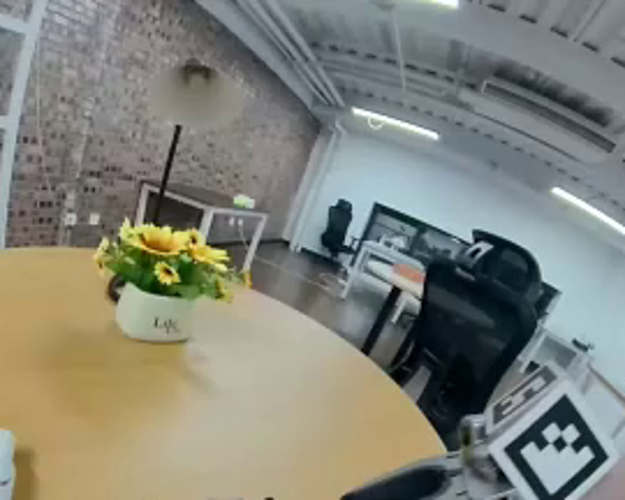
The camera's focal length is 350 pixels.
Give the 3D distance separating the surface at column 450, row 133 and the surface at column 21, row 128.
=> approx. 5.50 meters
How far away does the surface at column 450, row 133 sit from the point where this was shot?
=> approx. 5.55 meters
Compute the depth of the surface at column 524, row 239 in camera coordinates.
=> approx. 5.36 meters
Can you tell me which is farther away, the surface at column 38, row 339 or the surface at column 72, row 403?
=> the surface at column 38, row 339
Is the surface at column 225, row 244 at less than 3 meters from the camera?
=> no
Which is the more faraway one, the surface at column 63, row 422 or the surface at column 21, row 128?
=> the surface at column 21, row 128
